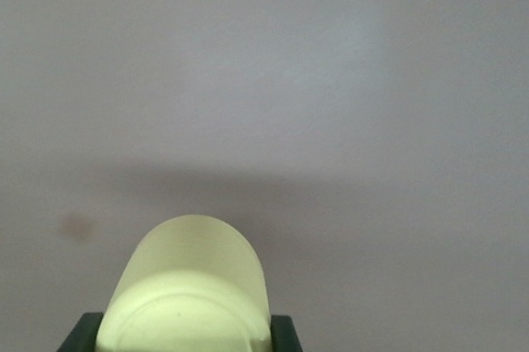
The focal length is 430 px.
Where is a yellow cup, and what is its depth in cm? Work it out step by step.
Location: (184, 340)
Opposite edges: (100, 328), (269, 328)
Apparent span = 269 - 100 = 169 px
Actual span ≈ 5.2 cm
Distance from the camera = focal length × actual span / apparent span = 430 × 5.2 / 169 = 13.2 cm
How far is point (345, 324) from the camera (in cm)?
39.5
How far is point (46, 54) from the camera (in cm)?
38.2
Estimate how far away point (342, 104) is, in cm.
36.7
